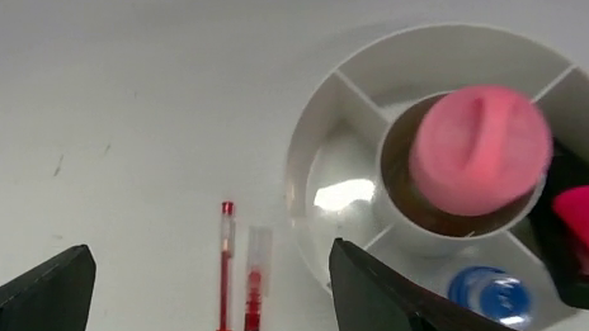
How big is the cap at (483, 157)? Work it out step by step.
Physical span ≈ 4.1 cm
Opposite edges: (448, 94), (508, 202)
Span in pixels = √((508 − 448)² + (202 − 94)²) = 124 px
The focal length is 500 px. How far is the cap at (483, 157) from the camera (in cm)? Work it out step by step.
Distance from the camera = focal length × physical span / span in pixels = 500 × 4.1 / 124 = 16.5 cm
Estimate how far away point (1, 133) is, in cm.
39.9
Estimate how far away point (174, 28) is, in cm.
37.8
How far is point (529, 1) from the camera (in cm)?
31.8
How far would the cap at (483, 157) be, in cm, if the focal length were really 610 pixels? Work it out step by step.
Distance from the camera = focal length × physical span / span in pixels = 610 × 4.1 / 124 = 20.2 cm
